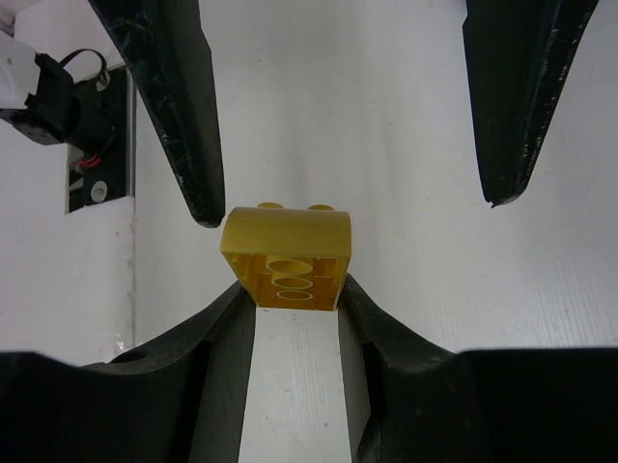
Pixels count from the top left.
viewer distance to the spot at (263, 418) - 15.1 inches.
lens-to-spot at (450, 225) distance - 13.8 inches.
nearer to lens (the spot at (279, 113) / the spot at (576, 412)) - The spot at (576, 412).
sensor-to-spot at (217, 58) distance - 19.1 inches.
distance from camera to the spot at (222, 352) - 3.6 inches.
